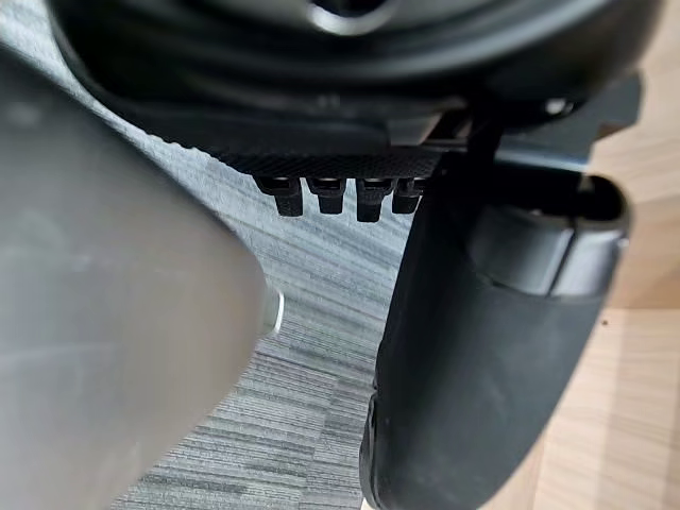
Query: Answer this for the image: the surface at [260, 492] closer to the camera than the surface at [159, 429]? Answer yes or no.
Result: no
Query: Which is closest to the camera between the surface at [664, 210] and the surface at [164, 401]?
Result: the surface at [164, 401]
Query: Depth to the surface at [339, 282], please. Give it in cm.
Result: 58.1 cm
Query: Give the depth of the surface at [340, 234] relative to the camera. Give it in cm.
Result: 58.8 cm
